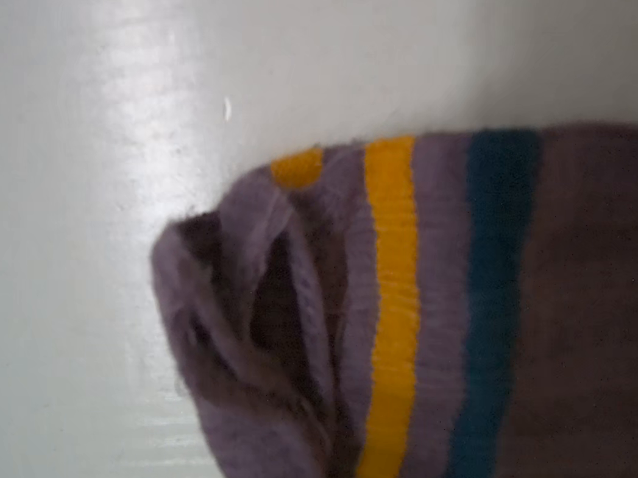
<question>Work out how far the surface at x=253, y=456 is from the camera's viewpoint. (Unit: cm)</question>
<answer>7.3 cm</answer>
<question>Work out how far the surface at x=25, y=74 is from the camera's viewpoint. (Unit: cm)</question>
<answer>7.9 cm</answer>
<question>Work out how far the surface at x=353, y=354 is from the camera's viewpoint. (Unit: cm)</question>
<answer>8.3 cm</answer>
